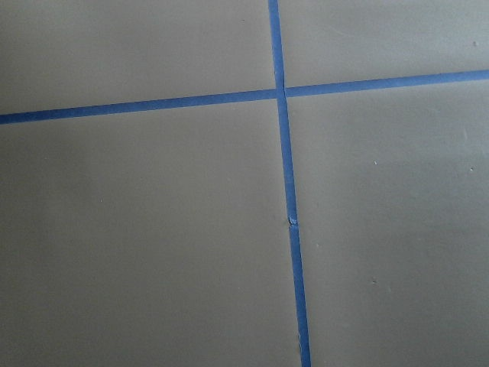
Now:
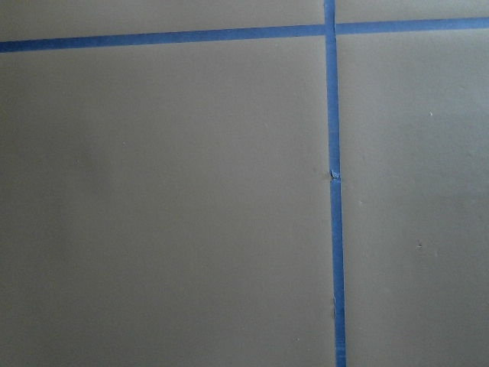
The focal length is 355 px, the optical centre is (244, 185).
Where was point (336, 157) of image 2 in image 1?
[293, 205]
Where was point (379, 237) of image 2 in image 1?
[336, 276]
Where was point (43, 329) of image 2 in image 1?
out of view
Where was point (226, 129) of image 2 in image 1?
[193, 185]
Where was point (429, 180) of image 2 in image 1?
[378, 221]
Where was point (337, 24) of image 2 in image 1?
[287, 88]
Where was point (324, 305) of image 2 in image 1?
[290, 341]
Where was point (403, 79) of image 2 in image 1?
[348, 133]
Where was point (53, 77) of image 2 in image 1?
[36, 145]
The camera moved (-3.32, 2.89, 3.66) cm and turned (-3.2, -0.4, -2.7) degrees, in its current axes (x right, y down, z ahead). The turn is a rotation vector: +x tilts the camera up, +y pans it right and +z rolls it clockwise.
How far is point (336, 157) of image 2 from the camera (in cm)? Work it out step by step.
Same point in image 1: (293, 205)
Lens distortion: small
Corrected for the turn = (293, 205) rotated by (3.2, 0.4, 2.7) degrees = (295, 188)
Disparity in x = 295 - 336 = -41 px
Pixels from centre = 295 - 244 = 51 px
Depth = (focal length * move right - pixels from centre * move ahead) / disparity = (355 * (-3.32) - 51 * 3.66) / (-41) = (-1178.6 - 186.66) / (-41) = -1365.26 / (-41) = 33.3 cm
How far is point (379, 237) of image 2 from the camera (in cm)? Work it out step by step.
Same point in image 1: (336, 276)
Lens distortion: small
Corrected for the turn = (336, 276) rotated by (3.2, 0.4, 2.7) degrees = (334, 260)
Disparity in x = 334 - 379 = -45 px
Pixels from centre = 334 - 244 = 90 px
Depth = (focal length * move right - pixels from centre * move ahead) / disparity = (355 * (-3.32) - 90 * 3.66) / (-45) = (-1178.6 - 329.4) / (-45) = -1508 / (-45) = 33.5 cm
